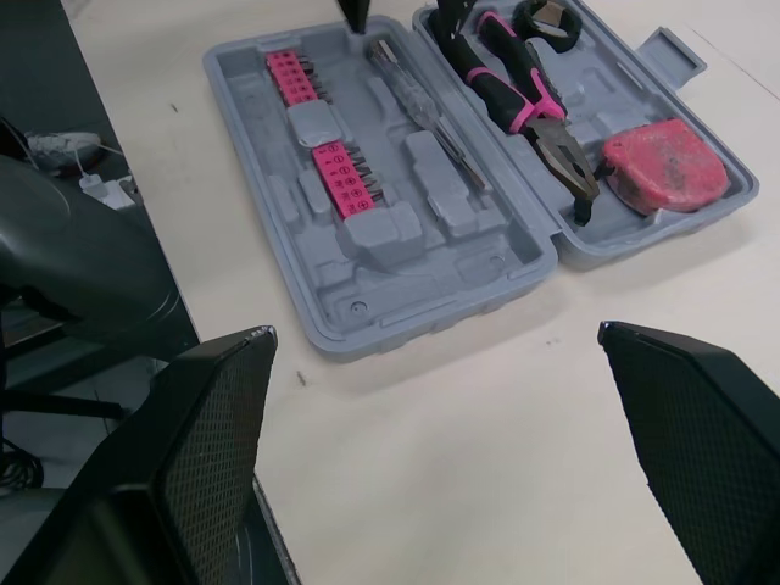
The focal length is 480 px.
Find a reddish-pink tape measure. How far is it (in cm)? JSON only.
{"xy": [664, 166], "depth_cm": 25.2}
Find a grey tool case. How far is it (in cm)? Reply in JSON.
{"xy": [378, 274], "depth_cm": 22.2}
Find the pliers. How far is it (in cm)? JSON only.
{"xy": [525, 105], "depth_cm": 26.5}
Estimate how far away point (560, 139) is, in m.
0.26
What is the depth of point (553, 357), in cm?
21.5
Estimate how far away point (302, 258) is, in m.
0.22
